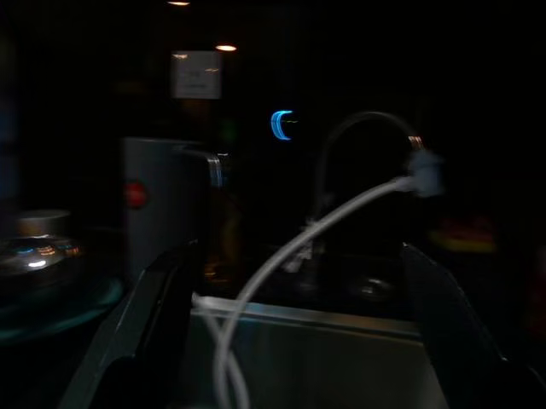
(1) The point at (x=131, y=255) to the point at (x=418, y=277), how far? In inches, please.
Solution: ~20 in.
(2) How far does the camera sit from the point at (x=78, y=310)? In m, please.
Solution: ~0.44 m.
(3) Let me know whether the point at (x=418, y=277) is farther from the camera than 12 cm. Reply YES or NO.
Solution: NO.
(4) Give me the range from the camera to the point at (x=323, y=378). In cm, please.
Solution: ~51 cm.
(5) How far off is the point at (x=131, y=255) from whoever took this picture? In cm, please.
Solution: ~53 cm.
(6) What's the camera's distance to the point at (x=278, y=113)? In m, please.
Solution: ~0.59 m.
